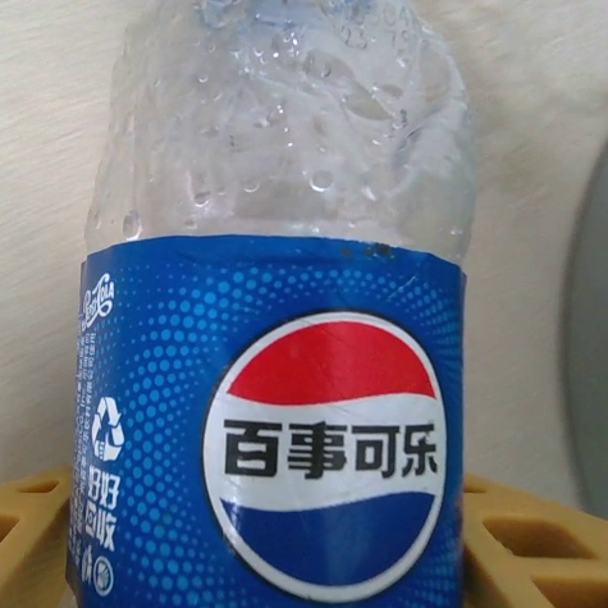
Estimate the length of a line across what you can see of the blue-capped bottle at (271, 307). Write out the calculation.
Physical size: about 5.0 cm
Endpoints: (81, 301), (462, 314)
Size in pixels = sqrt((462 - 81)^2 + (314 - 301)^2) = 381 px
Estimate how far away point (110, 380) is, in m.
0.06
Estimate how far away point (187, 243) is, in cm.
5.8
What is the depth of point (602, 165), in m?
0.14
